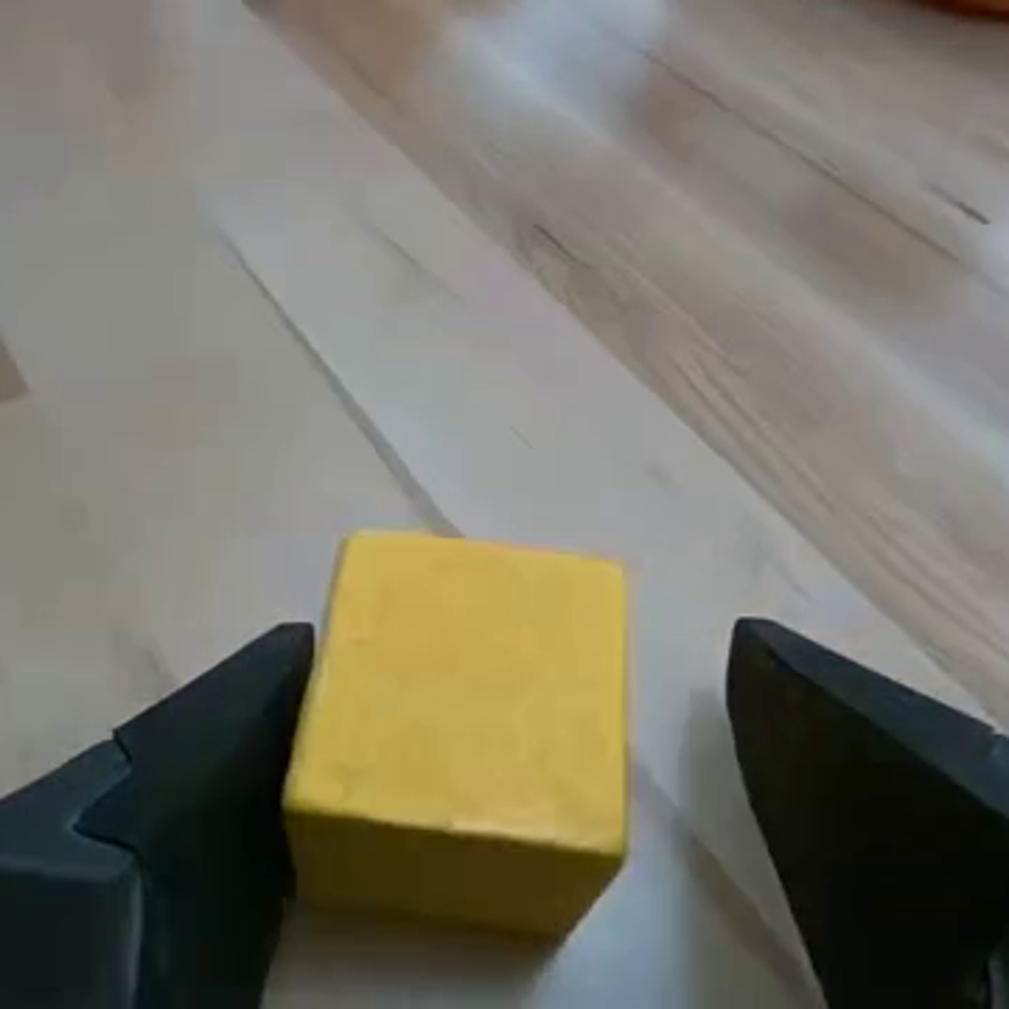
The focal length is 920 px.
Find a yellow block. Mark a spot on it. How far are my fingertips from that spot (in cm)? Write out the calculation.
Where the fingertips would meet: at (520, 667), depth: about 10.9 cm
Yellow block: at (463, 713), depth: about 8.5 cm
Ahead = object depth - fingertip depth = 8.5 - 10.9 = -2.4 cm
Right of the fingertips: about -0.8 cm
Down from the fingertips: about 0.0 cm
Total distance = sqrt(ahead^2 + right^2 + down^2) = sqrt((-2.4)^2 + (-0.8)^2 + 0.0^2) = 2.5 cm
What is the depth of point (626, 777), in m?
0.083
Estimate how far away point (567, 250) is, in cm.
17.8
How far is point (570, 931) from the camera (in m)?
0.097
